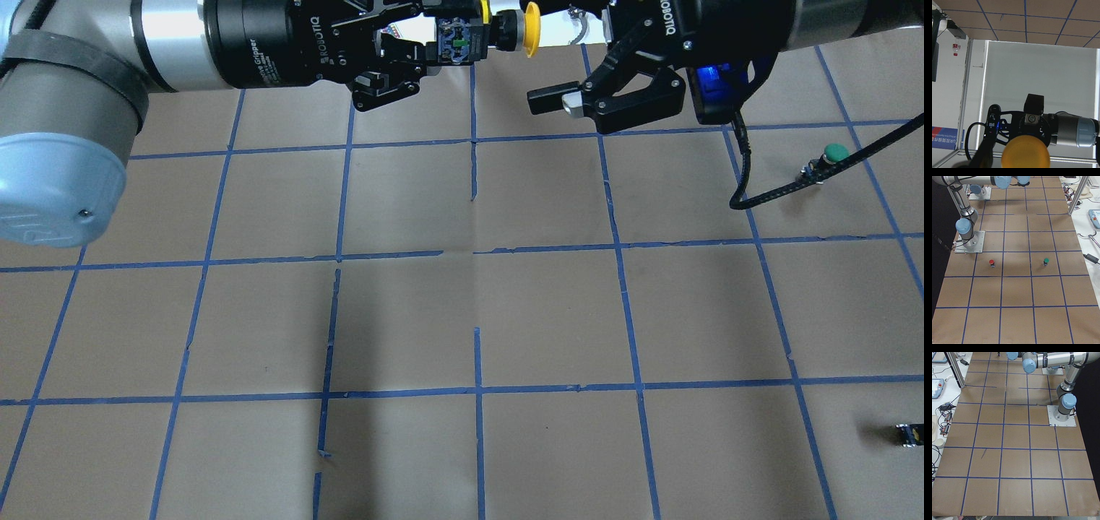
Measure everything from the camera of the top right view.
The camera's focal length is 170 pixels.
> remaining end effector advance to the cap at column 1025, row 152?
10.0 cm
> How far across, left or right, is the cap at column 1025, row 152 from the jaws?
left 2.1 cm
